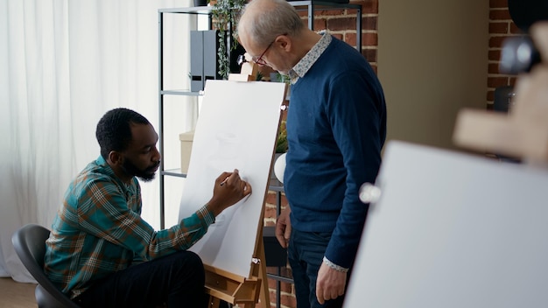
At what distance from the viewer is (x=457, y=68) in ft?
12.0

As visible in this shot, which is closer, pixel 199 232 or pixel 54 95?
pixel 199 232

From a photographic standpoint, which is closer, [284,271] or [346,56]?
[346,56]

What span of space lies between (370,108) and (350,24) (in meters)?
1.35

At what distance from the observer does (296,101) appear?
2.04m

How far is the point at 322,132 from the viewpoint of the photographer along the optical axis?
1.96 meters

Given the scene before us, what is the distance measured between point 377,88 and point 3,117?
2987 millimetres

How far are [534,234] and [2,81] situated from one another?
3.99m

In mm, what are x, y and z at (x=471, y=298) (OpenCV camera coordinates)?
(227, 167, 863)

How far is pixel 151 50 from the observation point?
183 inches

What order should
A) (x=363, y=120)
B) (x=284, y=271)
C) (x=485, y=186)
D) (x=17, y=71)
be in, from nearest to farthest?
1. (x=485, y=186)
2. (x=363, y=120)
3. (x=284, y=271)
4. (x=17, y=71)

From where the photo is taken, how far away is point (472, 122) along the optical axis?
25.1 inches

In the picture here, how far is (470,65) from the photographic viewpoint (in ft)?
12.2

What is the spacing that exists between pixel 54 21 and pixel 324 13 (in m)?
1.87

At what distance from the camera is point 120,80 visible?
4.59 m

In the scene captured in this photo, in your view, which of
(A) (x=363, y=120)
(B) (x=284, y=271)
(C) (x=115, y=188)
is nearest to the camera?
(A) (x=363, y=120)

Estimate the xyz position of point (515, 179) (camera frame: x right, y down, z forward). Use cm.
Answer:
(25, 3, 77)

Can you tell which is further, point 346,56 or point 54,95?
point 54,95

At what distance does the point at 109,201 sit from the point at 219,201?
14.1 inches

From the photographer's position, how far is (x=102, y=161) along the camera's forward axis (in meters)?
2.54

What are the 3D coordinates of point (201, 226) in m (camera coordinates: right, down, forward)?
(-0.24, 0.24, 2.52)

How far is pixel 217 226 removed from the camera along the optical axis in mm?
2625

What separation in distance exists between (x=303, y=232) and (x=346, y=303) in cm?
105
